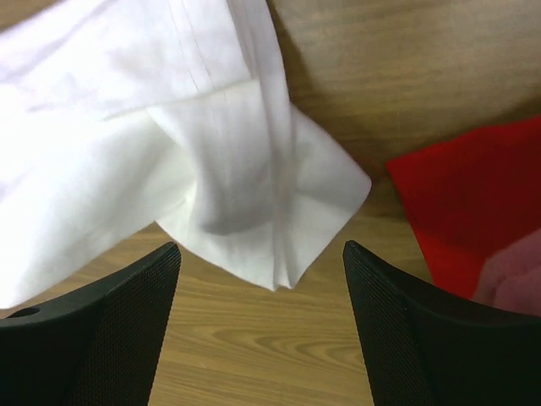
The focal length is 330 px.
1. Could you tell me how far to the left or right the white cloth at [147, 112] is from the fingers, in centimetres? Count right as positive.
-4.3
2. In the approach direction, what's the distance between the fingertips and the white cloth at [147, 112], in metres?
0.031
